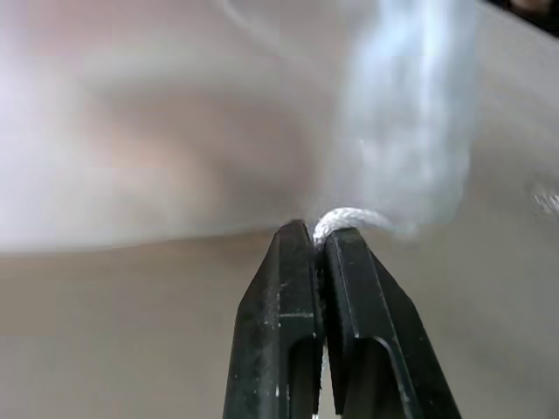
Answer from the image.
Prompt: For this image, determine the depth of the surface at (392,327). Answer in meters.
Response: Approximately 0.059 meters.

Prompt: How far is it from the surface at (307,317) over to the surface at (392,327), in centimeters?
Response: Approximately 1.5 centimeters.

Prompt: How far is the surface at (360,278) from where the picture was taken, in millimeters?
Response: Approximately 66 millimeters.

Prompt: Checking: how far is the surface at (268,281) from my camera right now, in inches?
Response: Approximately 2.7 inches.

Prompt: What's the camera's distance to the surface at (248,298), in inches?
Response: Approximately 2.7 inches.

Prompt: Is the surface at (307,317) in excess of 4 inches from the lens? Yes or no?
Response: No.

